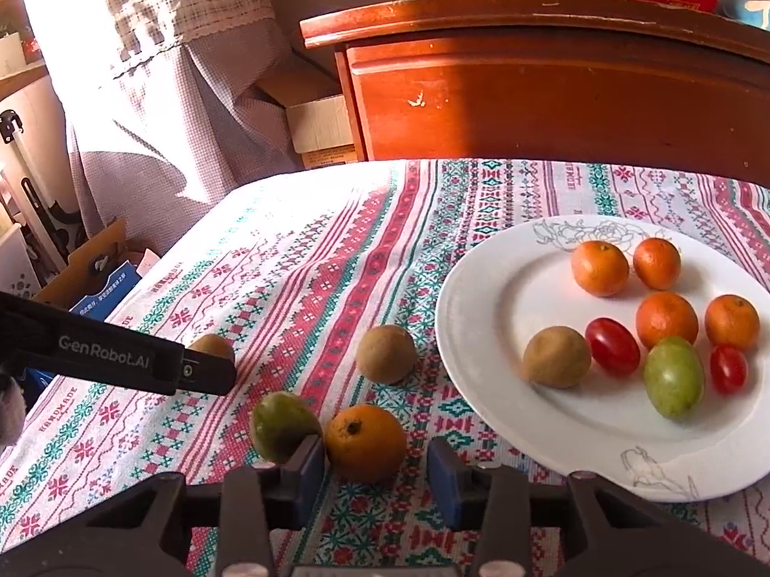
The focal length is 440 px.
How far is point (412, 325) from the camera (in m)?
0.23
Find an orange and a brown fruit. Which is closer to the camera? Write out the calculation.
Orange: at (367, 445), depth ≈ 15.2 cm
Brown fruit: at (386, 355), depth ≈ 19.4 cm
Depths: 15.2 < 19.4
Closer to the camera: orange
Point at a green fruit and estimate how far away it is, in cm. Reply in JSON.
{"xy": [673, 374], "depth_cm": 14.3}
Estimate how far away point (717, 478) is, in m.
0.12
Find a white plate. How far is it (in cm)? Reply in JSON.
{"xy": [513, 287], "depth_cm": 23.2}
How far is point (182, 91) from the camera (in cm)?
45.6
